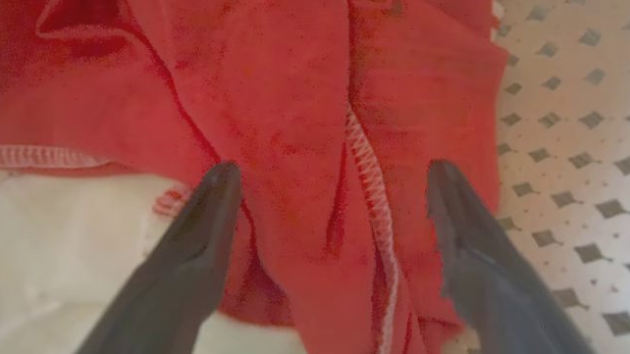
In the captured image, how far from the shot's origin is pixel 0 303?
148mm

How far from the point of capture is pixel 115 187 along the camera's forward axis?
0.137 meters

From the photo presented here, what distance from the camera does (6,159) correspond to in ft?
0.444

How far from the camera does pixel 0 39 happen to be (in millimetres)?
127

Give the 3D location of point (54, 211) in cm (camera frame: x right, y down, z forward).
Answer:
(-7.2, 0.9, 13.9)

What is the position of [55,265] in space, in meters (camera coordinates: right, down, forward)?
(-0.071, 0.024, 0.140)

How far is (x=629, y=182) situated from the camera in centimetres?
11.2

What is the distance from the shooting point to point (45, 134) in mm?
132

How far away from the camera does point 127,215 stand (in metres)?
0.136

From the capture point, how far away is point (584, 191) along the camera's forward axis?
0.124m

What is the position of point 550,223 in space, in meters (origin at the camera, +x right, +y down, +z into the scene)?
(0.065, 0.013, 0.132)

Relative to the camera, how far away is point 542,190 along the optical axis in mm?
136
